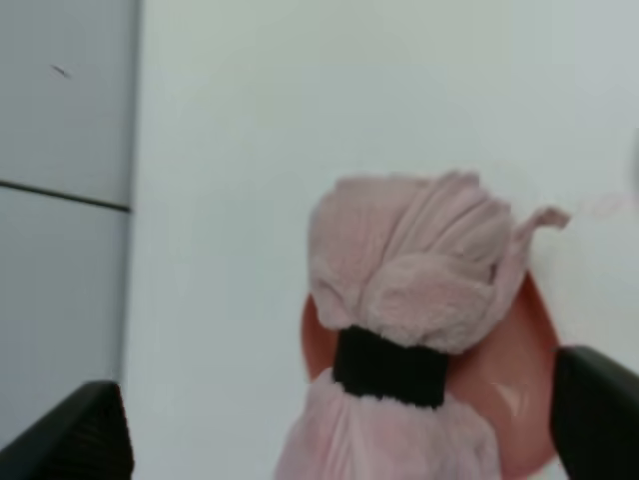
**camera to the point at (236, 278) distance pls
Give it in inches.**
16.0

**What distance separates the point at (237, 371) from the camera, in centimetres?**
39.7

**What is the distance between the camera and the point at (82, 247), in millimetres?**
474

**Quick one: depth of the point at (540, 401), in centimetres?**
29.9

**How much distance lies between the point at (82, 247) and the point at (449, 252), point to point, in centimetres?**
32.6

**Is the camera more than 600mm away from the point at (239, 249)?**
no

